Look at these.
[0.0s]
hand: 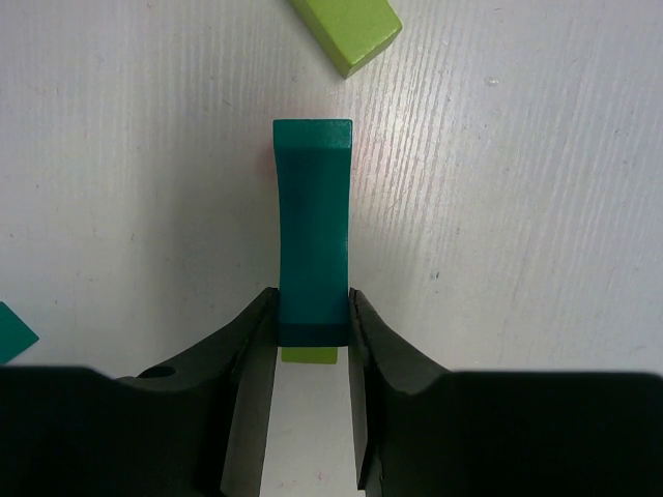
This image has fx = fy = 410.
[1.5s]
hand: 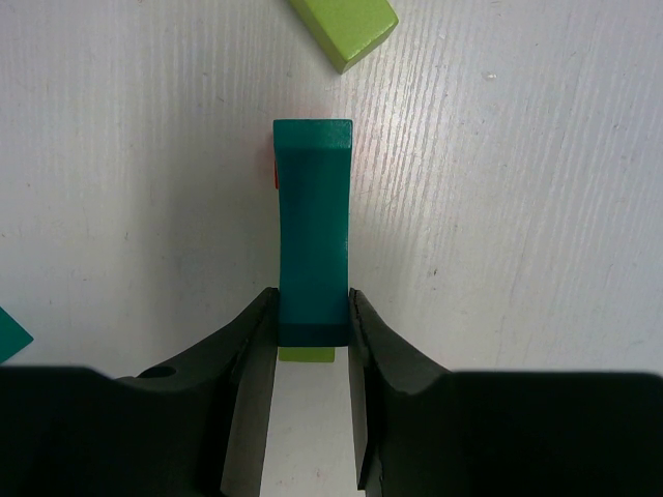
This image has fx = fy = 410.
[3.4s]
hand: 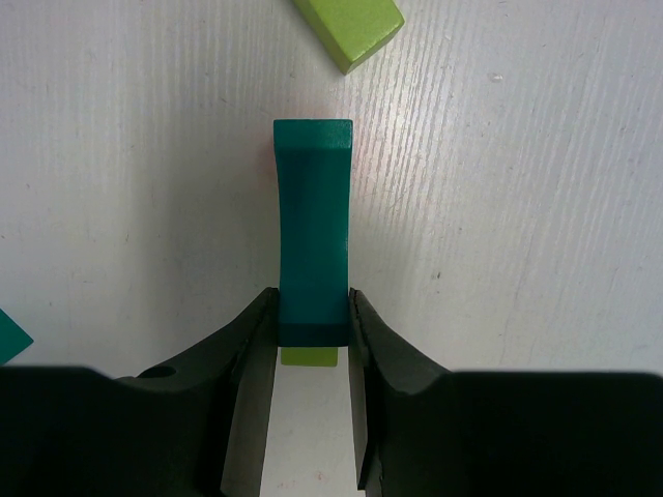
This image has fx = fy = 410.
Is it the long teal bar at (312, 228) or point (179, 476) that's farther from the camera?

long teal bar at (312, 228)

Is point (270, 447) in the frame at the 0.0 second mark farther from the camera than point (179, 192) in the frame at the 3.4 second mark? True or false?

true

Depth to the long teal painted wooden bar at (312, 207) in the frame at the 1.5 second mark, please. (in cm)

13.8

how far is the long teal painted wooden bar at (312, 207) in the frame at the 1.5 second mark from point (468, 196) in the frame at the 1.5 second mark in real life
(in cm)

8.5

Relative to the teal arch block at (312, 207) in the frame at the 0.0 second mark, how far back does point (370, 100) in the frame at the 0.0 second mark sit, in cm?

3.8

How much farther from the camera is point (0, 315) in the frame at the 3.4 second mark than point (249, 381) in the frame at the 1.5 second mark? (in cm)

10.1

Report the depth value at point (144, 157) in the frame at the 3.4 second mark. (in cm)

17.3

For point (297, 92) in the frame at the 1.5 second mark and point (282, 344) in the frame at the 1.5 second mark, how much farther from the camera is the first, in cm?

2.9

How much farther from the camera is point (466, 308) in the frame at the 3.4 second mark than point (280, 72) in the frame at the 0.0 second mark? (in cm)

2.6

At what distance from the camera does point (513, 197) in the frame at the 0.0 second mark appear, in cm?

18.7

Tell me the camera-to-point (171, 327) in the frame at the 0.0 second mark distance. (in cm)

19.8

